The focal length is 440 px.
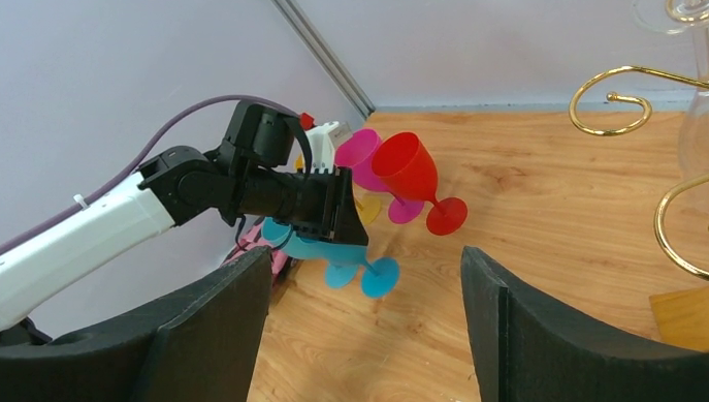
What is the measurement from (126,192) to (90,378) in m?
0.42

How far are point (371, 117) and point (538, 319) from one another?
1.00 m

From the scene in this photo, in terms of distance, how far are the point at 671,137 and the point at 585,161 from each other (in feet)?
0.37

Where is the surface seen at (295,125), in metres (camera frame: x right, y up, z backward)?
(-0.064, 0.083, -0.495)

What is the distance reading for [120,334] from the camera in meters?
0.08

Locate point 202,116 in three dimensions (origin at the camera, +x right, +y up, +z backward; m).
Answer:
(-0.289, 0.163, -0.869)

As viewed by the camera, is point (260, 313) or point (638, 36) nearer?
point (260, 313)

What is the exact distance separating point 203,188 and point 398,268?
0.37m

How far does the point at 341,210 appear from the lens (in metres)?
0.56

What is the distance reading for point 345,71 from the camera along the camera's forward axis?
104.2 centimetres

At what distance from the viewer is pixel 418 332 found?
24.91 inches

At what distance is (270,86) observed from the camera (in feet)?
3.12

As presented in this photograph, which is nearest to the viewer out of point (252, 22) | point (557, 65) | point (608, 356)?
point (608, 356)

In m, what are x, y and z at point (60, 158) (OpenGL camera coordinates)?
(-0.467, 0.068, -0.732)

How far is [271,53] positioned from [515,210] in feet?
1.96

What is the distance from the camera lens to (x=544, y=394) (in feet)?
0.23

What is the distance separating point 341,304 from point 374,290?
0.07 m

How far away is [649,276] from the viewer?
0.49 m

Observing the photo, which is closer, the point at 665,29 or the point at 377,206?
the point at 665,29

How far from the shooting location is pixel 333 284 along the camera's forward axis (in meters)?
0.79

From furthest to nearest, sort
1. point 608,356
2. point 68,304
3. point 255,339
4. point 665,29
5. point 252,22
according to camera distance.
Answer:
point 252,22, point 68,304, point 665,29, point 255,339, point 608,356

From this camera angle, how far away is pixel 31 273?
1.375ft

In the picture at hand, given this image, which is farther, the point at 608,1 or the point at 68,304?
the point at 68,304
